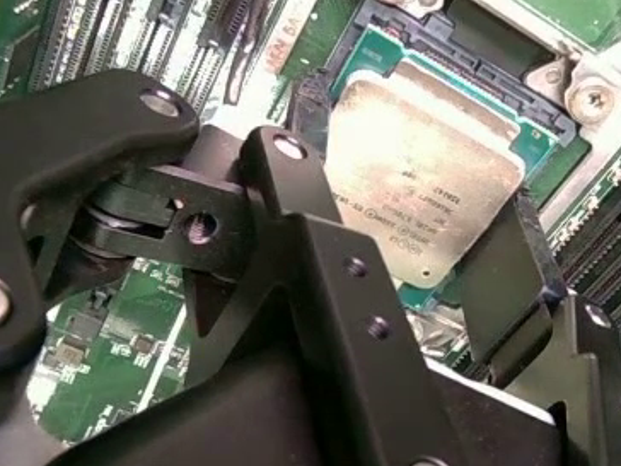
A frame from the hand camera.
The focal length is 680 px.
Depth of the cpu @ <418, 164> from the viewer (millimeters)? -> 139 millimeters
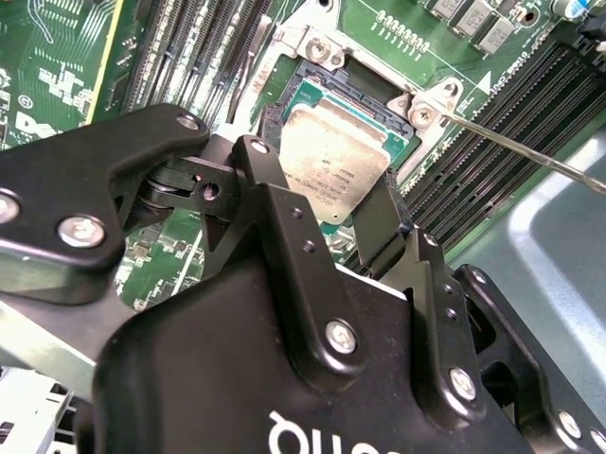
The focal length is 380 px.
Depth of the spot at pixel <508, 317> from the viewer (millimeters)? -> 112 millimeters
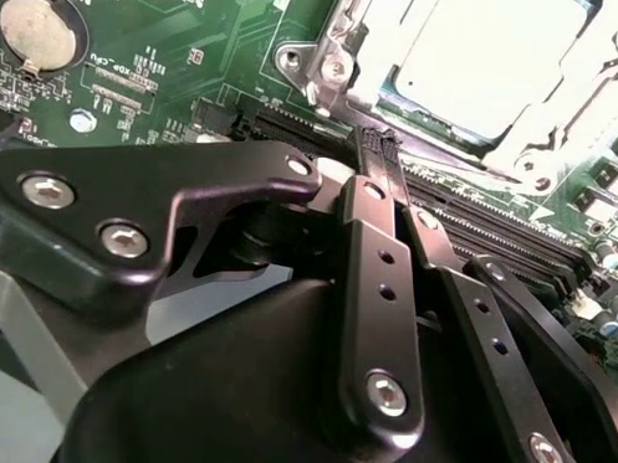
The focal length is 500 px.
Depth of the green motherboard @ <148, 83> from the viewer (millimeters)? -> 154 millimeters
